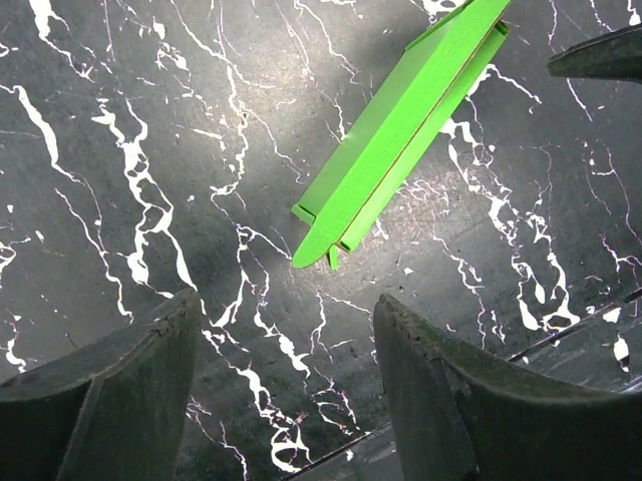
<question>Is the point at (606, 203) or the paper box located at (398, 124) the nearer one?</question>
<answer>The paper box located at (398, 124).</answer>
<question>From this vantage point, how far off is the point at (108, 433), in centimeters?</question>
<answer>7.0 cm.</answer>
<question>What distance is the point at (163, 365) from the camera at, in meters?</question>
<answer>0.099 m.</answer>
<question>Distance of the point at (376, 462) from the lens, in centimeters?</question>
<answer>32.2 cm.</answer>
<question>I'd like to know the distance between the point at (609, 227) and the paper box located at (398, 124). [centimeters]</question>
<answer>21.5 cm.</answer>
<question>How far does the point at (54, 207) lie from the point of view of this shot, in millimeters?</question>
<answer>259 mm.</answer>
